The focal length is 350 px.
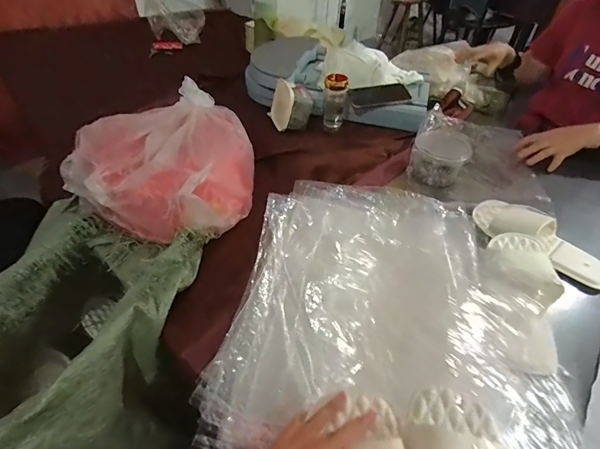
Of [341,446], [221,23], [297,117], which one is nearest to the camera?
[341,446]

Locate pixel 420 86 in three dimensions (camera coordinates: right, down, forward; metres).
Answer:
(0.325, -0.375, 0.959)

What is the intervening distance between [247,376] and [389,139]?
2.080 feet

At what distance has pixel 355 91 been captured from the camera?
35.02 inches

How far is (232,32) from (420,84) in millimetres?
673

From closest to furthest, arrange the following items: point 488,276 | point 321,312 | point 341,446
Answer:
point 341,446
point 321,312
point 488,276

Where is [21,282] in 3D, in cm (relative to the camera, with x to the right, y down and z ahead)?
(-45.5, 9.5, 57.9)

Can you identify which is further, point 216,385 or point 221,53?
point 221,53

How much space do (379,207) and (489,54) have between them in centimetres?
60.9

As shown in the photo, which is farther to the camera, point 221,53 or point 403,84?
point 221,53

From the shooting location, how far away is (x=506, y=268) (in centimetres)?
54.2

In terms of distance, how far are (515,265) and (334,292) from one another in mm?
288

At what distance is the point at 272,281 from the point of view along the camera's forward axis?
0.514 metres

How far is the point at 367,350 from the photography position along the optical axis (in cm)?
45.2

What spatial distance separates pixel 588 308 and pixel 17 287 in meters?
0.904

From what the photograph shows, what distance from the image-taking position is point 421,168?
0.733 meters

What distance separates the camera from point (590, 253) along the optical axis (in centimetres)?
62.8

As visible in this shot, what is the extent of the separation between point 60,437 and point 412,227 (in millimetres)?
569

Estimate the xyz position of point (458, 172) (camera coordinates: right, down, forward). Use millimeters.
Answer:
(326, -108, 730)

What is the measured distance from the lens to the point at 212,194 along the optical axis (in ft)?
1.832

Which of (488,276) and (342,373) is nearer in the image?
(342,373)

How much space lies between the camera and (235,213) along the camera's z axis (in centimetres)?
60.8

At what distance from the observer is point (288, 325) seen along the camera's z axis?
0.470m
